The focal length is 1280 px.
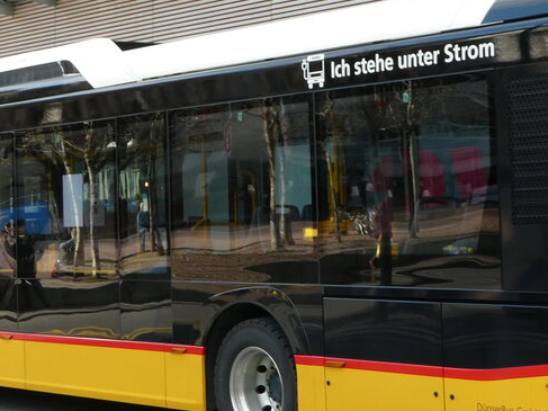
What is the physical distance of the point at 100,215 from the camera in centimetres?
1027

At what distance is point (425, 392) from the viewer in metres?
7.68

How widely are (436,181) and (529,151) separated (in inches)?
28.2

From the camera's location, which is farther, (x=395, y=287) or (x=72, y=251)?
(x=72, y=251)

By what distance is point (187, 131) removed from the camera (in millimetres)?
9482

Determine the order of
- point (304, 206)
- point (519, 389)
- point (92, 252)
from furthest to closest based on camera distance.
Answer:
1. point (92, 252)
2. point (304, 206)
3. point (519, 389)

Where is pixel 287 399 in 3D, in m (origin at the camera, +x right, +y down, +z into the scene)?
(0.09, 1.30, 8.70)

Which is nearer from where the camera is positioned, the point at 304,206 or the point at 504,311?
the point at 504,311

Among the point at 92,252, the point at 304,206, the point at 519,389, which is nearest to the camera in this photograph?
the point at 519,389

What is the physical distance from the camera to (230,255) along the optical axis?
9.11m

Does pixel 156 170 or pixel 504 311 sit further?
pixel 156 170

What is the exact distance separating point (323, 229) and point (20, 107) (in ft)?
12.7

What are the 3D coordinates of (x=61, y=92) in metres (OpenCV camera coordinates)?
(-1.77, -0.94, 10.73)

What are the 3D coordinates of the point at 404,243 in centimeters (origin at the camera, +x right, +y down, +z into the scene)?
(80, 23, 783)

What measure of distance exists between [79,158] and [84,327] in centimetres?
136

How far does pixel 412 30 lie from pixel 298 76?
1.00 m

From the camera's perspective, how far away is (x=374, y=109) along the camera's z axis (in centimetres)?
803

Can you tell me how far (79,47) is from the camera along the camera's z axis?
35.1 feet

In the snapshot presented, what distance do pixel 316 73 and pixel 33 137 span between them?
3.49m

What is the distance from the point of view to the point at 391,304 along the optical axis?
26.0 ft

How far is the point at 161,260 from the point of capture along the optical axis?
970 cm

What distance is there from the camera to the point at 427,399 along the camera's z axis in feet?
25.2

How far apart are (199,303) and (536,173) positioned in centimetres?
319
